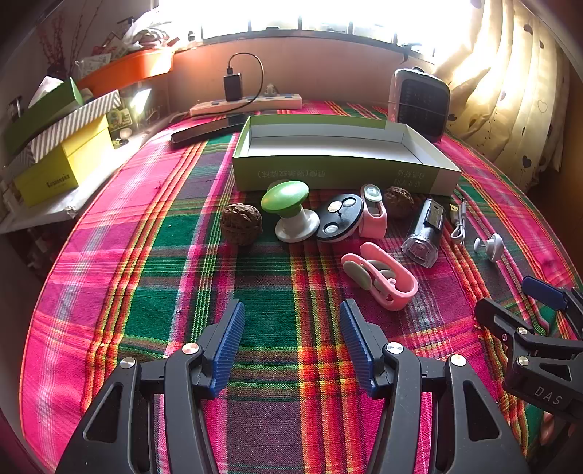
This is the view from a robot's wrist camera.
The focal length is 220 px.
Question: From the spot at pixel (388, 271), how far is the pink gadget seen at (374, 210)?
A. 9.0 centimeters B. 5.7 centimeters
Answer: B.

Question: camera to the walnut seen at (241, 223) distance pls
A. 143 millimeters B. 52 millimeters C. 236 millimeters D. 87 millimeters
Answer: A.

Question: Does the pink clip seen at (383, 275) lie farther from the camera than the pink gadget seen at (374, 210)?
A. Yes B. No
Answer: B.

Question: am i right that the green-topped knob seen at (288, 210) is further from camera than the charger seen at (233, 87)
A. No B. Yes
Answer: A.

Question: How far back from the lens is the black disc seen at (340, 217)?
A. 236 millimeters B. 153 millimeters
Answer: B.

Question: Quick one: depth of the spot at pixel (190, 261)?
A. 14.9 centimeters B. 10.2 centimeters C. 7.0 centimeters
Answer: A.

